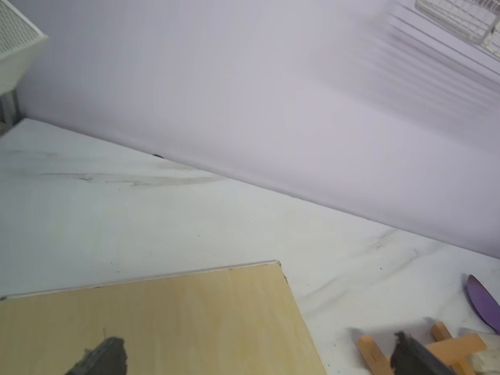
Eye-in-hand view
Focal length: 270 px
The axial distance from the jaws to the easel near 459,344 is 181 millimeters.
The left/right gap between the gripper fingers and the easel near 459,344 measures 262 millimeters right.
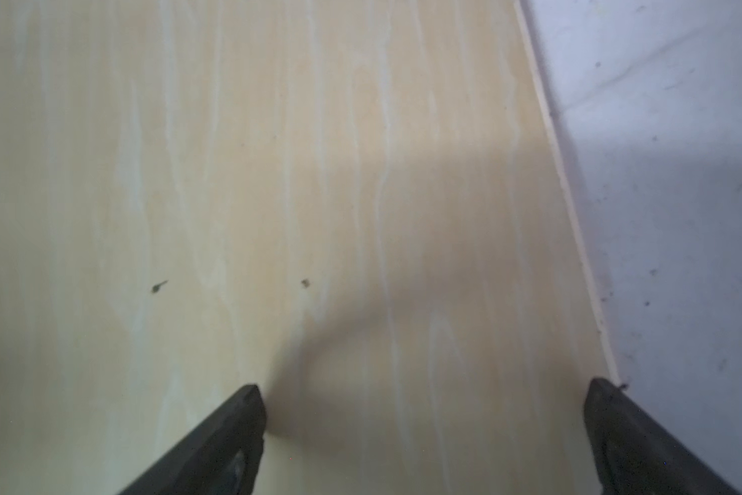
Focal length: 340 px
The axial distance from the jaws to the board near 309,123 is 46 millimeters.
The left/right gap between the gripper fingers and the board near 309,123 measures 37 millimeters left.
